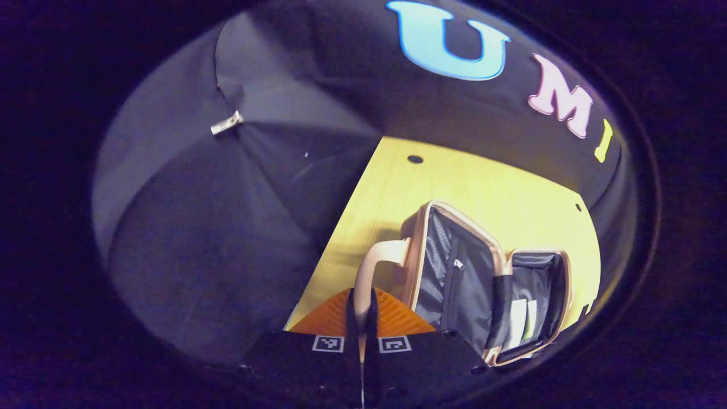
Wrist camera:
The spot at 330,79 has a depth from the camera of 0.400 m.
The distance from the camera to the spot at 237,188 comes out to 0.384 m.
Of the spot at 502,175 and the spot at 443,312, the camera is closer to the spot at 443,312.
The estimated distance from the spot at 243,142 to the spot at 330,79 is 0.319 m.
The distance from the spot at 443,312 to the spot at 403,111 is 0.608 m.
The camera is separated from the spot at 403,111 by 0.505 m.
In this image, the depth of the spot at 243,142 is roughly 0.360 m.
